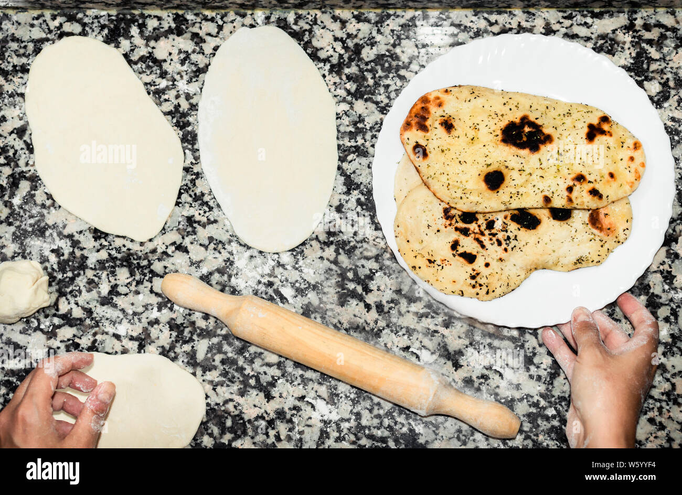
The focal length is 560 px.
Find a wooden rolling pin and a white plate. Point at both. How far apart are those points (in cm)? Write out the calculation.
Wooden rolling pin: at (341, 355), depth ≈ 49.6 cm
White plate: at (566, 85), depth ≈ 51.5 cm
Offset across the image ≈ 31.9 cm
Depth offset = 51.5 − 49.6 = 1.9 cm
Total distance = √(offset across the image² + depth offset²) = √(31.9² + 1.9²) = 32.0 cm
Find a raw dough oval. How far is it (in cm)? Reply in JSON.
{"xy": [268, 138], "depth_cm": 53.9}
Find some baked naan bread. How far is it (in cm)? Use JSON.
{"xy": [519, 151], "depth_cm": 47.5}
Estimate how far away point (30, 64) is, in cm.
55.2
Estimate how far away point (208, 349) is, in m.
0.551
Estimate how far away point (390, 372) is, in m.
0.497
